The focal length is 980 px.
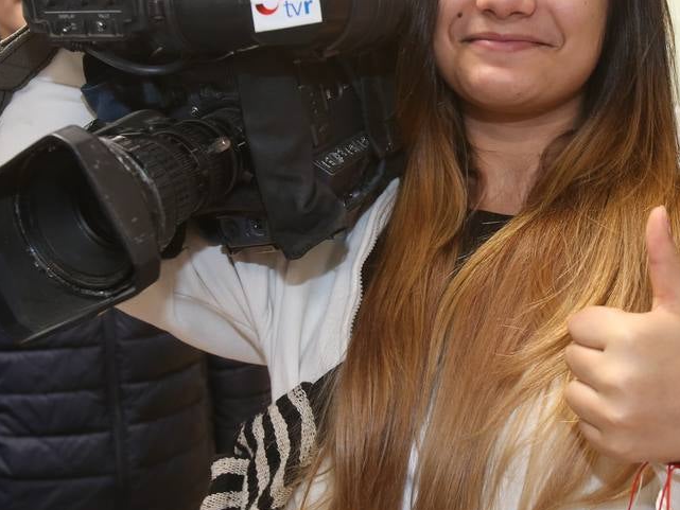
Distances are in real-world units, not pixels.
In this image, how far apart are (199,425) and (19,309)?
0.86 metres

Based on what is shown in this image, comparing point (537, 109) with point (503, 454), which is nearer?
point (503, 454)

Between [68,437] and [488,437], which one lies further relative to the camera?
[68,437]

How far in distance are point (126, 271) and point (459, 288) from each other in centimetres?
32

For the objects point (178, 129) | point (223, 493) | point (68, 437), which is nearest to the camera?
point (178, 129)

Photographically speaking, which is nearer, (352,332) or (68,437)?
(352,332)

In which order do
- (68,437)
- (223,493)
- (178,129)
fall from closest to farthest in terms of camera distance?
(178,129) → (223,493) → (68,437)

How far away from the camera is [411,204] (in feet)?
3.31

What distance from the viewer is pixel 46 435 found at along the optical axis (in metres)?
1.51

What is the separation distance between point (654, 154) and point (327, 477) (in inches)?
18.3

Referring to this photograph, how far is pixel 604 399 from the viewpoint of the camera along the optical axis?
715 millimetres

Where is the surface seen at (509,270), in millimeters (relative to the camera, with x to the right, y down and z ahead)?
(165, 15, 942)

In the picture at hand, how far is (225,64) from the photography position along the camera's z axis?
85 centimetres

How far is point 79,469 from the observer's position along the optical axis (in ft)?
4.94

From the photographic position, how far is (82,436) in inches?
59.5

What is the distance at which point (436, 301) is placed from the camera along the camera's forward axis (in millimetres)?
956

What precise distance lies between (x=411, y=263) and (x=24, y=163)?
38 centimetres

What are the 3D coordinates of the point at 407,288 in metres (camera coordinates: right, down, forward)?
(0.07, 0.03, 0.95)

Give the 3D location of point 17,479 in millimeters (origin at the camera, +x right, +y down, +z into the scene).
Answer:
(-469, 327, 1509)

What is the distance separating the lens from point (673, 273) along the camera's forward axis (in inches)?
29.1

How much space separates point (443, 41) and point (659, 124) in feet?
0.80

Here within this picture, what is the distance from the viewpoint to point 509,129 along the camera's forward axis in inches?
42.1

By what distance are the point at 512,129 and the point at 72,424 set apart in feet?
2.70
